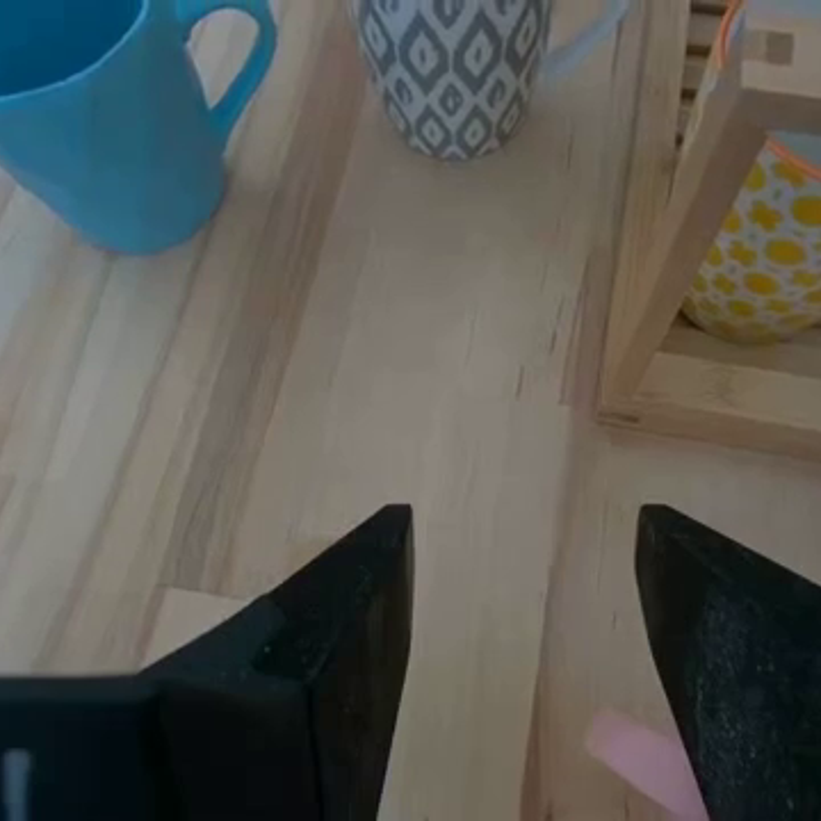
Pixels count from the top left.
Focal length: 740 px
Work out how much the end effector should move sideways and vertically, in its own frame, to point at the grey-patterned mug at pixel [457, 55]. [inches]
0.6 inches to the left, then 3.5 inches up
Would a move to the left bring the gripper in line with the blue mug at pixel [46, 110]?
yes
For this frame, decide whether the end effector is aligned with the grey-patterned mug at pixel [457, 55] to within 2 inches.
no
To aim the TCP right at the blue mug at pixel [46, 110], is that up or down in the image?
up
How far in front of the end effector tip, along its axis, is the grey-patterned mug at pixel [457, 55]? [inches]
~8.0 inches
